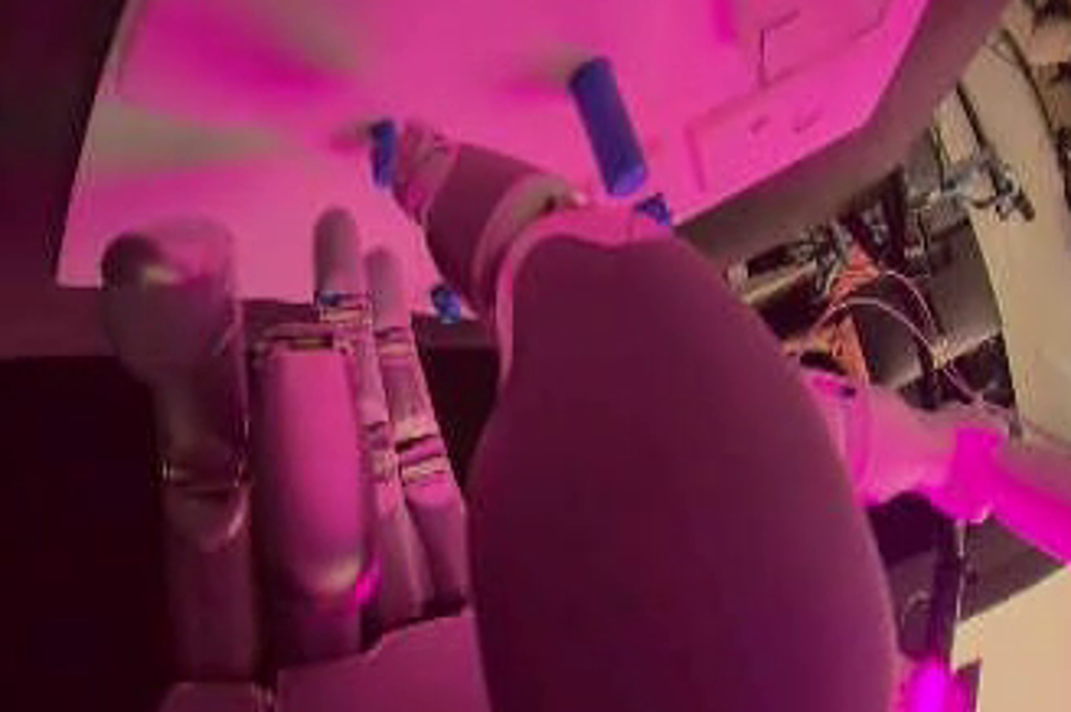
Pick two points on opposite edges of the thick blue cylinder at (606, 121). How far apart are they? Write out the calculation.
True size ≈ 4.1 cm
Opposite edges: (585, 63), (632, 191)
Apparent size = √((632 - 585)² + (191 - 63)²) = 136 px
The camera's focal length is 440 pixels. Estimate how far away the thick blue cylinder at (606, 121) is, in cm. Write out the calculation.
Distance from the camera = focal length · true size / apparent size = 440 · 4.1 / 136 = 13.3 cm
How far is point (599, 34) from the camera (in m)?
0.134
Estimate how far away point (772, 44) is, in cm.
13.7
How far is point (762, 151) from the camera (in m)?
0.269
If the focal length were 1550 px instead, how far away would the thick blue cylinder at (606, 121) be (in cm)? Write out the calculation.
Distance from the camera = focal length · true size / apparent size = 1550 · 4.1 / 136 = 46.7 cm
